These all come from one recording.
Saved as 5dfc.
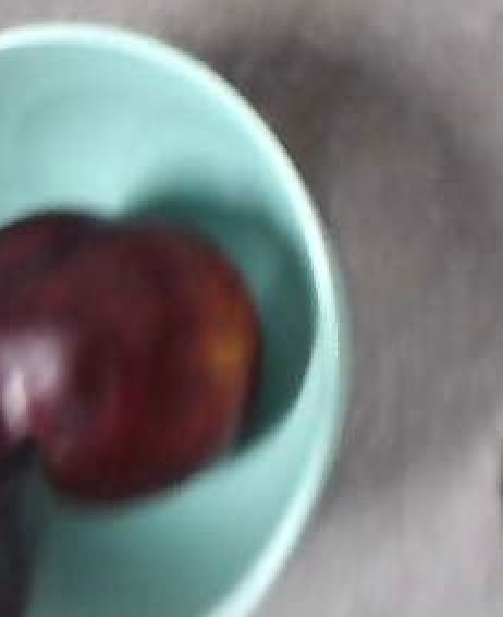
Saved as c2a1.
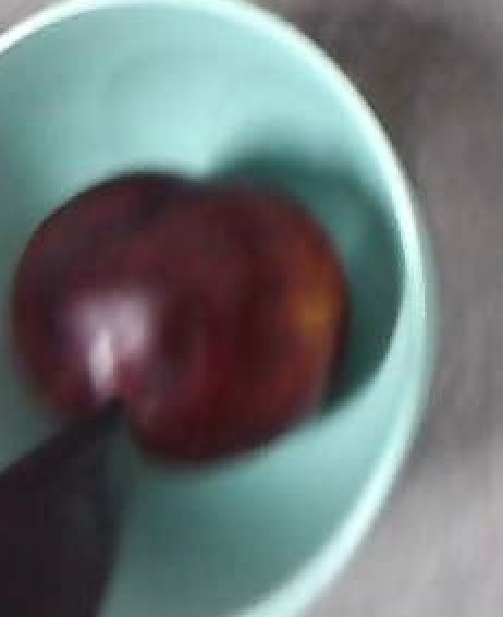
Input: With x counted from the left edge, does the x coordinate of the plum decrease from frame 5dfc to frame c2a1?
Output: no
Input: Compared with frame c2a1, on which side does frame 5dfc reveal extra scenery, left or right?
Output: right
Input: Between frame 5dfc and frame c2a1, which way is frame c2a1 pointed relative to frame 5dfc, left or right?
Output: left
